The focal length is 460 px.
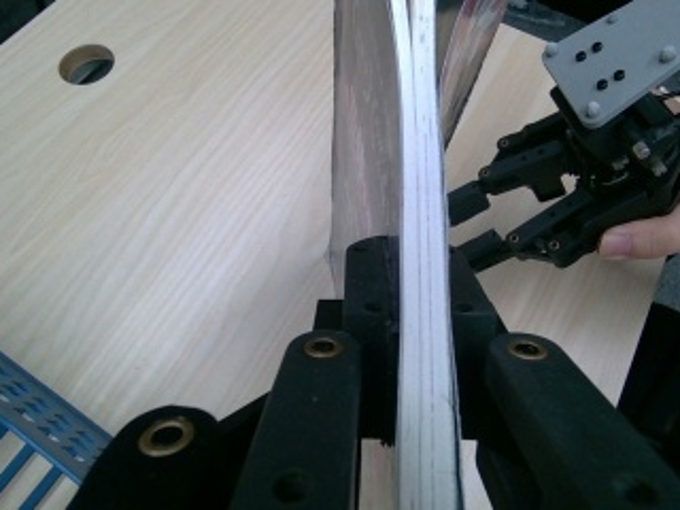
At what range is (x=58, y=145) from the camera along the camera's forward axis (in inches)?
15.58

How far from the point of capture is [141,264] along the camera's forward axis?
0.35 meters

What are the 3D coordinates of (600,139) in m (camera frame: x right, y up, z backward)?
(0.124, 0.055, -0.213)

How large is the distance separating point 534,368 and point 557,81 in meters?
0.19

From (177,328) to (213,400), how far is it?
58 millimetres

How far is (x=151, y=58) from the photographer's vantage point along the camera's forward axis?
433mm

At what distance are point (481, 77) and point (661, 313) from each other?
261 mm

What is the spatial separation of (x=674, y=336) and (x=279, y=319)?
0.32 m

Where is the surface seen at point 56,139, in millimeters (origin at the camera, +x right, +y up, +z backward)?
(-239, 98, -398)

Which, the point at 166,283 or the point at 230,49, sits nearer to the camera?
the point at 166,283

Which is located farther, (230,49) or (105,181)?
(230,49)

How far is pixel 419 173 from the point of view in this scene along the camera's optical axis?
82 millimetres

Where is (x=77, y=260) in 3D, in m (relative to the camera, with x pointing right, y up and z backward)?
(-0.196, -0.004, -0.353)

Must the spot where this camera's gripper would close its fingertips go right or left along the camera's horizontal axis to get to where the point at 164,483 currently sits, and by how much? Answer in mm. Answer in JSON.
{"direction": "left", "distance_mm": 34}

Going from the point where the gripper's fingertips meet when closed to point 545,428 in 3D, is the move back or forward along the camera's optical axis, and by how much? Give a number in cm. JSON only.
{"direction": "back", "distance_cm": 5.8}

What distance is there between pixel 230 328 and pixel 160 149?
0.555ft

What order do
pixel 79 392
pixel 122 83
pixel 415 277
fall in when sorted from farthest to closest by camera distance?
pixel 122 83, pixel 79 392, pixel 415 277

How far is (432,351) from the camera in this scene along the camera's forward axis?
0.07 metres

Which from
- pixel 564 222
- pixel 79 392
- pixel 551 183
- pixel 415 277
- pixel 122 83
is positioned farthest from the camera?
pixel 122 83

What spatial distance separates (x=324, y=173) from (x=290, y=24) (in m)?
0.17

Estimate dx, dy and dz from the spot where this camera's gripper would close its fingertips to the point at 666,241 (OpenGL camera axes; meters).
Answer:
(0.147, 0.014, -0.107)

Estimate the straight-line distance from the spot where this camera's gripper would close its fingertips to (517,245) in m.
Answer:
0.16

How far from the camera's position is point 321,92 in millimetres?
413

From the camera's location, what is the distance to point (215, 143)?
0.39m

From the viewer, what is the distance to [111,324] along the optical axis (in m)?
0.33

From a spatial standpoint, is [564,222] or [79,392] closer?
[564,222]

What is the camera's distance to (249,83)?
41.8 centimetres
